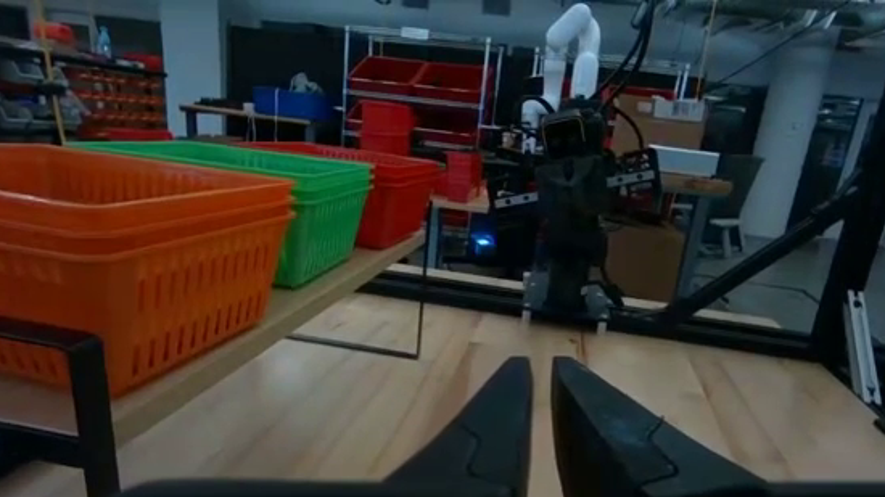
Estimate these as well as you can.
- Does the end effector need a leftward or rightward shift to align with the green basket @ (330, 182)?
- Left.
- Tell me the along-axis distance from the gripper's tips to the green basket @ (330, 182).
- 22.4 cm.
